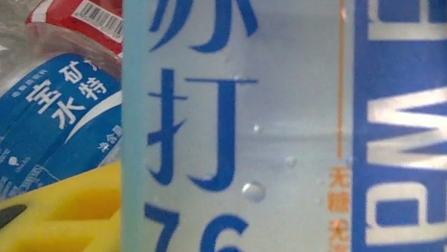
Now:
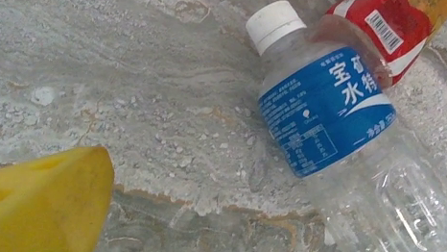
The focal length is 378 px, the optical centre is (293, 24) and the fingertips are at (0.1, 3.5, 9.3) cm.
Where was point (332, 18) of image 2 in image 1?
[33, 27]
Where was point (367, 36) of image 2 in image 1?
[80, 33]
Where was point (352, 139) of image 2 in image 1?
[82, 163]
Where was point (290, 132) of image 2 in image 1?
[6, 188]
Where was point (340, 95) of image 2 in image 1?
[50, 122]
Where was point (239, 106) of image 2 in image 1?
out of view
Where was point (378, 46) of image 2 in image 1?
[99, 40]
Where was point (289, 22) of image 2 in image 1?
out of view
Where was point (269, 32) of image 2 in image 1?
out of view
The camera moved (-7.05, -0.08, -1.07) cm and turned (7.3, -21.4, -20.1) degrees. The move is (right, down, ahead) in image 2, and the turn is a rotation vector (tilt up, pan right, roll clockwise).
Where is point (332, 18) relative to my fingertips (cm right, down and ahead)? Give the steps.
Same point in image 1: (33, 27)
Lens distortion: small
Corrected for the turn = (33, 27) rotated by (-7.3, 21.4, 20.1) degrees = (207, 17)
Shift in x = 207 - 332 = -125 px
Pixels from centre = 207 - 293 = -86 px
Depth = (focal length · move right - pixels from centre · move ahead) / shift = (378 · (-7.05) - (-86) · (-1.07)) / (-125) = (-2664.9 - 92.02) / (-125) = -2756.92 / (-125) = 22.1 cm
Right of the camera = (x - centre x) · depth / focal length = (332 - 293) · 22.1 / 378 = 2.3 cm
Down from the camera = (y - centre y) · depth / focal length = (18 - 24) · 22.1 / 378 = -0.4 cm
From the fingertips = (right, down, depth) - fingertips = (2.3, -0.4, 22.1) - (0.1, 3.5, 9.3) = (2.2, -3.9, 12.8) cm
Is that point where the fingertips would close? no
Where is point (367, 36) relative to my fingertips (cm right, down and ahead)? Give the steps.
Same point in image 1: (80, 33)
Lens distortion: small
Corrected for the turn = (80, 33) rotated by (-7.3, 21.4, 20.1) degrees = (238, 35)
Shift in x = 238 - 367 = -129 px
Pixels from centre = 238 - 293 = -55 px
Depth = (focal length · move right - pixels from centre · move ahead) / shift = (378 · (-7.05) - (-55) · (-1.07)) / (-129) = (-2664.9 - 58.85) / (-129) = -2723.75 / (-129) = 21.1 cm
Right of the camera = (x - centre x) · depth / focal length = (367 - 293) · 21.1 / 378 = 4.1 cm
Down from the camera = (y - centre y) · depth / focal length = (36 - 24) · 21.1 / 378 = 0.7 cm
From the fingertips = (right, down, depth) - fingertips = (4.1, 0.7, 21.1) - (0.1, 3.5, 9.3) = (4.0, -2.8, 11.8) cm
Is that point where the fingertips would close? no
